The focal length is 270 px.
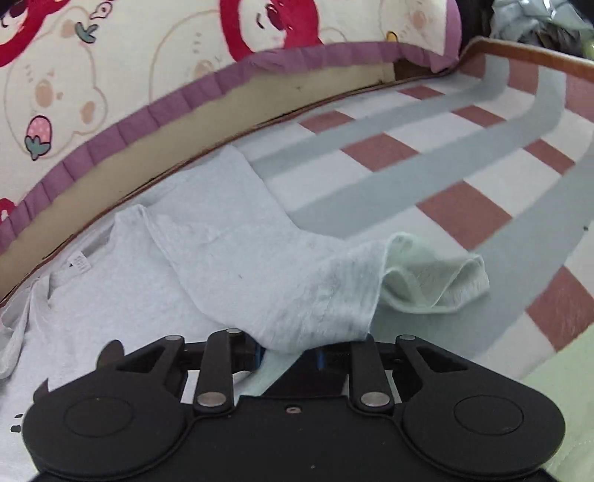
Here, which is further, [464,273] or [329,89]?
[329,89]

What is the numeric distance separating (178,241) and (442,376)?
270 millimetres

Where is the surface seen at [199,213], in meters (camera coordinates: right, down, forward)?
(-0.104, -0.049, 0.295)

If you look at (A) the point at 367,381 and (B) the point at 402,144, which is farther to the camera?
(B) the point at 402,144

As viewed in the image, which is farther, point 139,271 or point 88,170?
point 88,170

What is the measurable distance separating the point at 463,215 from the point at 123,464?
262 mm

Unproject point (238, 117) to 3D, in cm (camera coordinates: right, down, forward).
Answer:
(-9.1, -23.8, 42.2)

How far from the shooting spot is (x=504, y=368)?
12.3 centimetres

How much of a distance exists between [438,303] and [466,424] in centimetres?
11.2

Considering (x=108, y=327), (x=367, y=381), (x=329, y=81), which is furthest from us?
(x=329, y=81)

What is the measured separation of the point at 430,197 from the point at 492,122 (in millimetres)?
233

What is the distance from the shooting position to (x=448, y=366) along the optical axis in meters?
0.070

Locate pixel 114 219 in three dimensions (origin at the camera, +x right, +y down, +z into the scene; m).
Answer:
(-0.267, -0.057, 0.353)

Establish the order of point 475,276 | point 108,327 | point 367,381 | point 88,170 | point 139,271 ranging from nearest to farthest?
point 367,381 → point 475,276 → point 108,327 → point 139,271 → point 88,170

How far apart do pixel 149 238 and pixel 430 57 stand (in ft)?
1.912

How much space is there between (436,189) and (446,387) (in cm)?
22.8

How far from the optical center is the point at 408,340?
0.287 feet

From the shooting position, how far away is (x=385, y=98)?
1.351 feet

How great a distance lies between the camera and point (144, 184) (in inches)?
16.83

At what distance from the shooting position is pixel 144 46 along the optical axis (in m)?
0.278

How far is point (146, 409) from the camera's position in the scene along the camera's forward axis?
0.160ft

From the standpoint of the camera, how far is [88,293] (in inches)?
10.51

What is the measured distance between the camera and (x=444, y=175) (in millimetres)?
246
